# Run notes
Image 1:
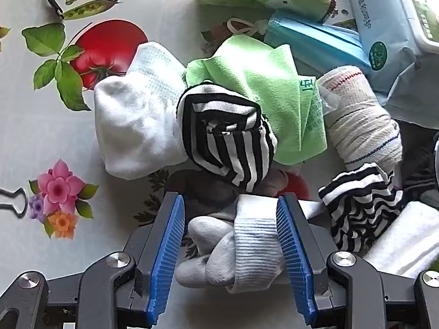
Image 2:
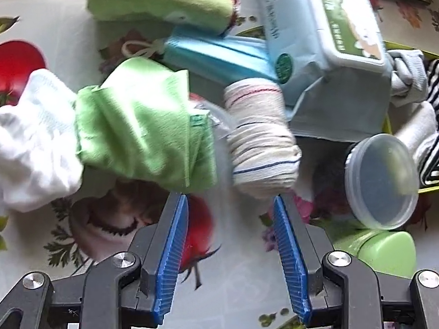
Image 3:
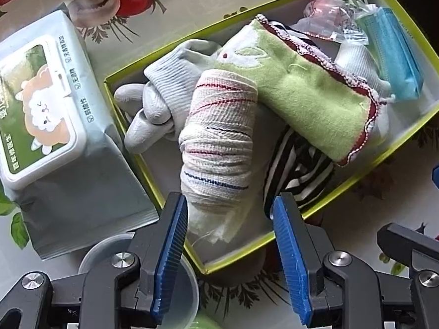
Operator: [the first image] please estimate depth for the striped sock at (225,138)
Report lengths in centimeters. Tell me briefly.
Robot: Looks like 16.8cm.
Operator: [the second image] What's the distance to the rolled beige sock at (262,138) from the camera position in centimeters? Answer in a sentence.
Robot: The rolled beige sock at (262,138) sits about 19.4cm away.
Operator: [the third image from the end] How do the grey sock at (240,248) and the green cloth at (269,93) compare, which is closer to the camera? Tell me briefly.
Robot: Looks like the grey sock.
